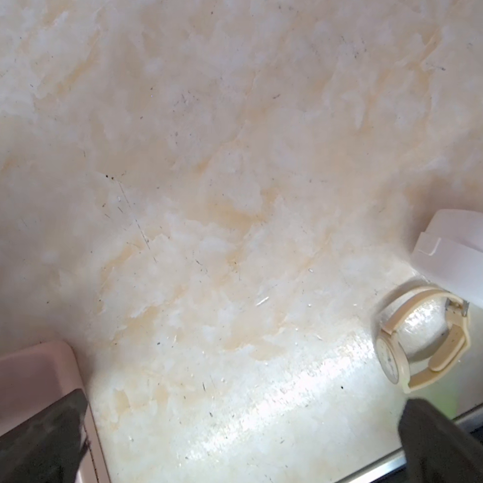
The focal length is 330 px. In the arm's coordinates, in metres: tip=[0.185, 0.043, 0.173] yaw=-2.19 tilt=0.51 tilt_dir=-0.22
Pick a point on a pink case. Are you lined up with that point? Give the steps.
Pink case: pixel (35, 375)
Where the gripper would land: (285, 312)
Gap right in the image ≈ -0.198 m
Gap up in the image ≈ -0.053 m
Image right, in the arm's axes = (cos(yaw), sin(yaw)) = (cos(-2.19), sin(-2.19)) = (-0.580, -0.814)
Image up, in the arm's axes = (-sin(yaw), cos(yaw)) = (0.814, -0.580)
Move = gap right * image right + gap up * image up = -0.198 * (-0.580, -0.814) + (-0.053) * (0.814, -0.580) = (0.072, 0.192) m
Target = tip + move = (0.185, 0.043) + (0.072, 0.192) = (0.257, 0.235) m
Distance to move = sqrt(0.072^2 + 0.192^2) = 0.205 m
Lined up (within 0.02 m)? 0.205 >= 0.02, so no
